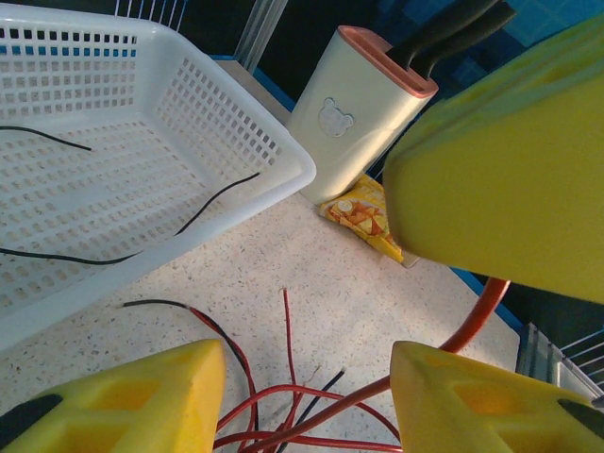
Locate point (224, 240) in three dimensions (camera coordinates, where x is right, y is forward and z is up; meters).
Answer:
(-0.084, 0.399, -0.015)

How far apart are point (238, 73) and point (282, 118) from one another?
0.132 meters

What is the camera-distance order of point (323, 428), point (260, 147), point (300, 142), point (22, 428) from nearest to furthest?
point (22, 428) → point (323, 428) → point (260, 147) → point (300, 142)

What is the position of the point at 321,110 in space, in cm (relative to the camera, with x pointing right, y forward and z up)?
(2.4, 46.1, 14.5)

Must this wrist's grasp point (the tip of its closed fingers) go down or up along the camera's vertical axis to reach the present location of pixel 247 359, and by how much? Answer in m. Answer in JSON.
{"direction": "down", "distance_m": 0.083}

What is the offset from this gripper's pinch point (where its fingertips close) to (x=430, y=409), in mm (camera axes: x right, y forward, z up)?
(22, -27, 1)

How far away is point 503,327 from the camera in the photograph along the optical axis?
57.2cm

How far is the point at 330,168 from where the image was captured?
0.488m

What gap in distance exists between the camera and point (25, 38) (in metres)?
0.321

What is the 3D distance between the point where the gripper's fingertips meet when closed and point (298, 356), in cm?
27.5

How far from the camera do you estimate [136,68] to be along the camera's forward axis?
418mm

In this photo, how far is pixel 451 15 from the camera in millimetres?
403

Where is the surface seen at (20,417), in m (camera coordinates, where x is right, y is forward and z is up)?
(-0.045, 0.058, -0.031)

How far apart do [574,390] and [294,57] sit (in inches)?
28.93

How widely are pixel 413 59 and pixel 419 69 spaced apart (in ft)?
0.048

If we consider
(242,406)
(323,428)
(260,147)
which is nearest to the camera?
(242,406)

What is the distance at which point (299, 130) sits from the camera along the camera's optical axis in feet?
1.604

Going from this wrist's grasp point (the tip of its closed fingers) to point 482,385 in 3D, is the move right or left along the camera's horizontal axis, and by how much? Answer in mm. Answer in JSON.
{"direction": "right", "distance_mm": 33}

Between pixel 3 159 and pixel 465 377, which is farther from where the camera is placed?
pixel 3 159

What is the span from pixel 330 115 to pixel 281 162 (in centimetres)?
10.9

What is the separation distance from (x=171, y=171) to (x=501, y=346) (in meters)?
0.516

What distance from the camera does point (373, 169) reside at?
683 millimetres

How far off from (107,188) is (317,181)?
0.260 m

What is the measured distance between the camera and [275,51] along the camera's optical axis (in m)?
0.728

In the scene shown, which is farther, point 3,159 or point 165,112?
point 165,112

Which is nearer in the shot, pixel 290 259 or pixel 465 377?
pixel 465 377

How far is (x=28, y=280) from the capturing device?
0.885 feet
